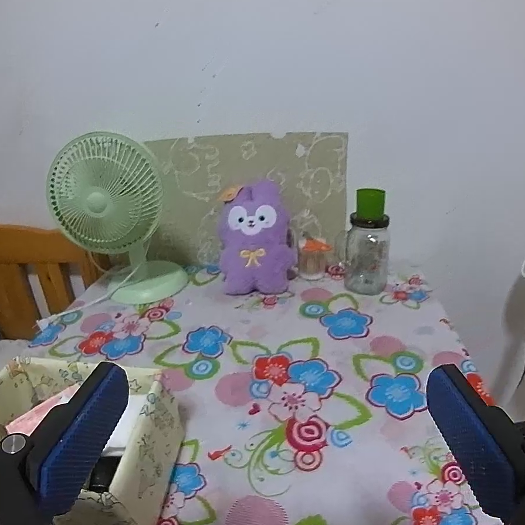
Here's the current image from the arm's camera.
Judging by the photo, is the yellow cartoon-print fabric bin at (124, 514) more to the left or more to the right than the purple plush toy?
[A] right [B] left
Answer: [B]
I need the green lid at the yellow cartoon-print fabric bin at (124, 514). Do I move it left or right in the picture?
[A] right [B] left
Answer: [B]
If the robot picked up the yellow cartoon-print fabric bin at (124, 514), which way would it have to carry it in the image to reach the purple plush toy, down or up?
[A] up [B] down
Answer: [A]
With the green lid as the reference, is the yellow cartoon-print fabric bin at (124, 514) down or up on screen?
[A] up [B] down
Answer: [B]
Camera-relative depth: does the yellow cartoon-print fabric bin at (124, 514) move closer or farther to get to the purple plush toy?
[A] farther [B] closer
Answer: [A]
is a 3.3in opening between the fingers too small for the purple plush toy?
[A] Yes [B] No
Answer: [A]
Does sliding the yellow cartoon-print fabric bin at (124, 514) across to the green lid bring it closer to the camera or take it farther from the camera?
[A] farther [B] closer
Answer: [A]
